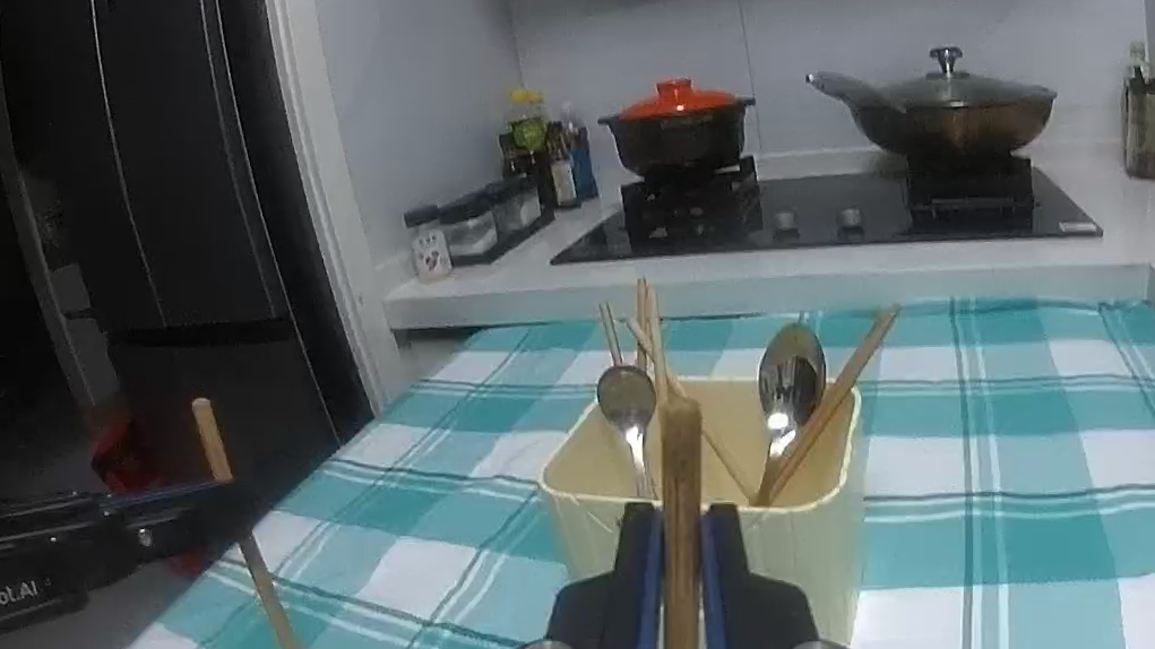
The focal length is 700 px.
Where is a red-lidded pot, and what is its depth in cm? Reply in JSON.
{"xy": [684, 129], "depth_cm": 99.5}
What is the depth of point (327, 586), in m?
0.47
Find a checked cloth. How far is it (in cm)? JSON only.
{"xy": [1068, 533], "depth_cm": 40.0}
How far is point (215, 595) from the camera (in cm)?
46.4
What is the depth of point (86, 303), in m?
1.86
